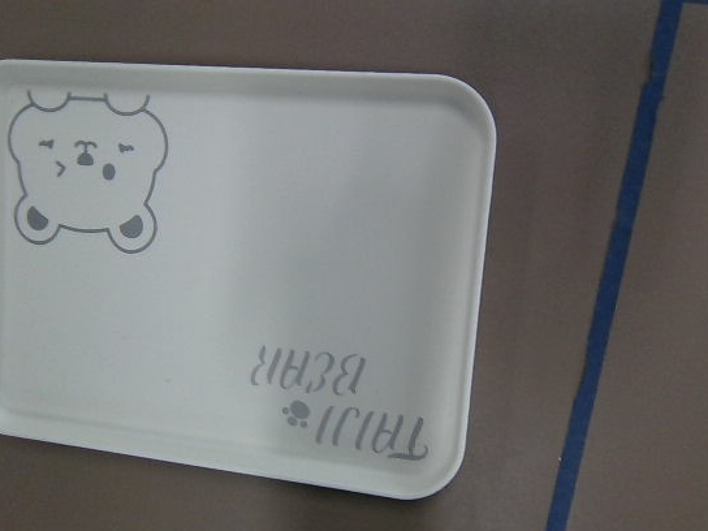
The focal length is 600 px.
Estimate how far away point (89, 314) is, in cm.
36.1
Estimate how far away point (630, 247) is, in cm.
30.5
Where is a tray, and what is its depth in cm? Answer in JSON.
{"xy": [232, 273], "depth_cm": 34.3}
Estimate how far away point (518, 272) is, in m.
0.315
